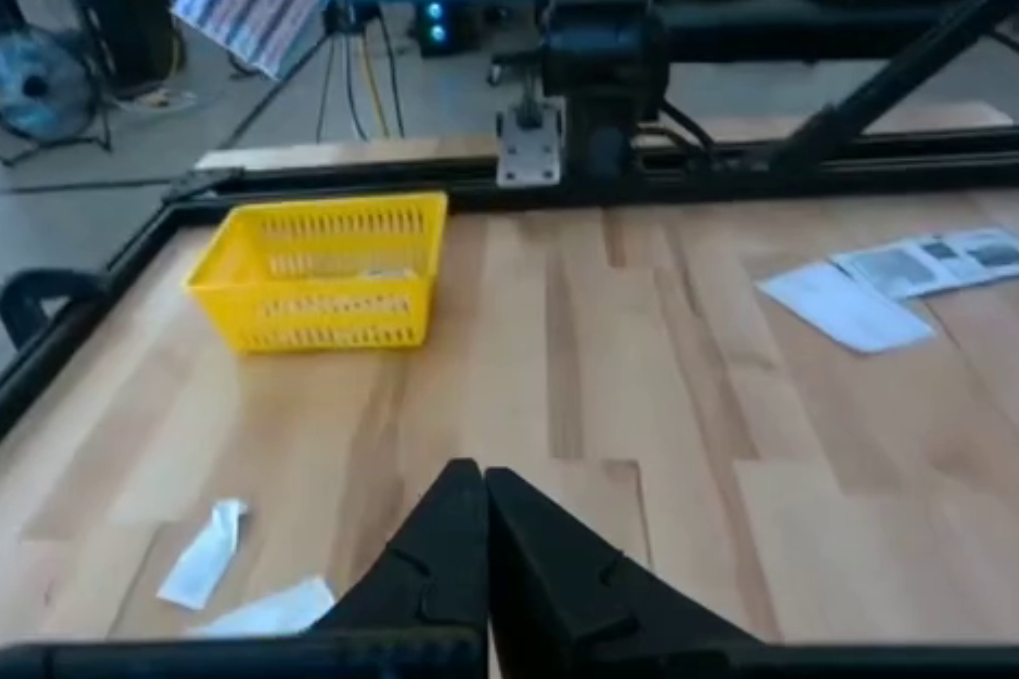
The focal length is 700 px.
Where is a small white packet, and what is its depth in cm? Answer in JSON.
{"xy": [200, 565], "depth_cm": 32.1}
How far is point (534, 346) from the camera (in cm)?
42.6
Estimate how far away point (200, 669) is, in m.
0.035
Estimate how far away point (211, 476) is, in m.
0.367
